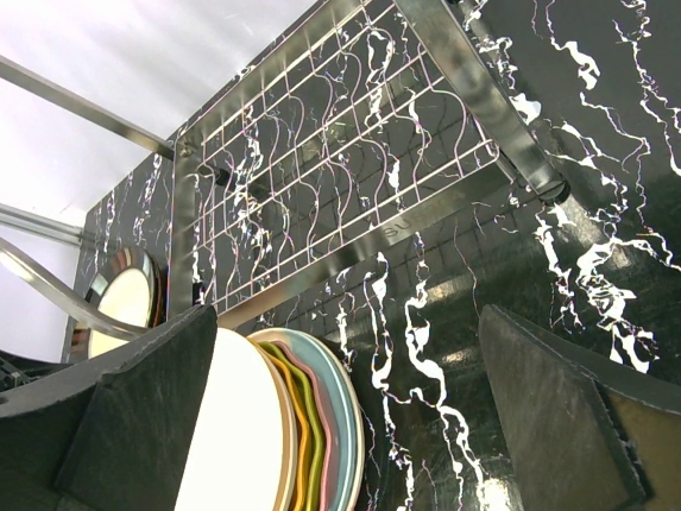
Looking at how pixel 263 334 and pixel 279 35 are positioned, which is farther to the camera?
pixel 279 35

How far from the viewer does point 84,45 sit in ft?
2.145

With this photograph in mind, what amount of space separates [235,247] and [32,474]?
521mm

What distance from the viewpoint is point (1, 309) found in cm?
86.4

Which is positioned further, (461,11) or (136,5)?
(136,5)

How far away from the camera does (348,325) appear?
42.2cm

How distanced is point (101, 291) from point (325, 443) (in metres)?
0.526

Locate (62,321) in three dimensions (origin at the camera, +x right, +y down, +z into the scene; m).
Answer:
(-0.556, 0.132, 0.936)

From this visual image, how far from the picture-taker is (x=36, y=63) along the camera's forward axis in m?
0.668

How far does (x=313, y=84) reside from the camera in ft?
1.898

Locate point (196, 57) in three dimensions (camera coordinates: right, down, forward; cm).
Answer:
(-21.5, -29.6, 69.6)

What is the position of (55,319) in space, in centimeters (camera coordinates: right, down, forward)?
(-56.5, 12.6, 92.8)

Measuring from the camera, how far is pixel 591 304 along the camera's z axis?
29.4cm

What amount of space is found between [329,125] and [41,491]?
0.499 metres

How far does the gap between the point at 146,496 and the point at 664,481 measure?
0.096m

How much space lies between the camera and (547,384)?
0.097 m

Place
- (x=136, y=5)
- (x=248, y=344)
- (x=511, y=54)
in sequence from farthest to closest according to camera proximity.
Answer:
(x=136, y=5) → (x=511, y=54) → (x=248, y=344)

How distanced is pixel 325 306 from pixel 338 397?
0.103m

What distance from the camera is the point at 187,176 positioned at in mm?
590

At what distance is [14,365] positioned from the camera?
618mm

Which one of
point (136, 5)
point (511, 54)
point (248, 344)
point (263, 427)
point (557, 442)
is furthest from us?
point (136, 5)

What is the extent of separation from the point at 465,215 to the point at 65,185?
0.826 metres

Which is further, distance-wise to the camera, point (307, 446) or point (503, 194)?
point (503, 194)
